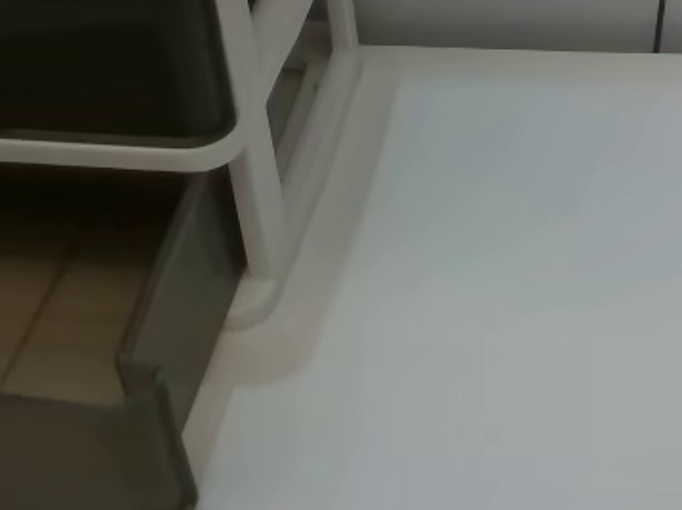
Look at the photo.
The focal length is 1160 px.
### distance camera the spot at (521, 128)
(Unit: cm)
About 62.6 centimeters

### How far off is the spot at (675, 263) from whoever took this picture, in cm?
About 54.0 centimeters

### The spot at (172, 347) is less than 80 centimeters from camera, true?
Yes

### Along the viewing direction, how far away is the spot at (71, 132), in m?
About 0.474 meters

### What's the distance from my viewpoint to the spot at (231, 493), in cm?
About 46.4 centimeters

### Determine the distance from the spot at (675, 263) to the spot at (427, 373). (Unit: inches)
About 5.3 inches

